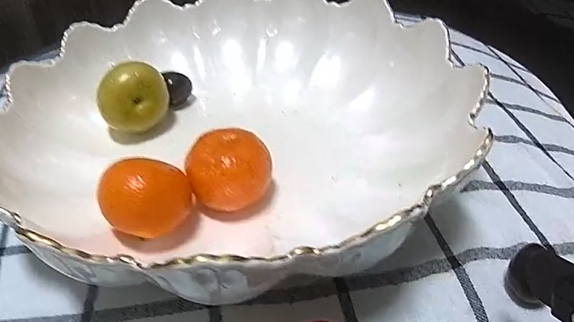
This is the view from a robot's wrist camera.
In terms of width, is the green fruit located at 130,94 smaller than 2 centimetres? nope
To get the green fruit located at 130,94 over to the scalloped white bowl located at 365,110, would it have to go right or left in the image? right
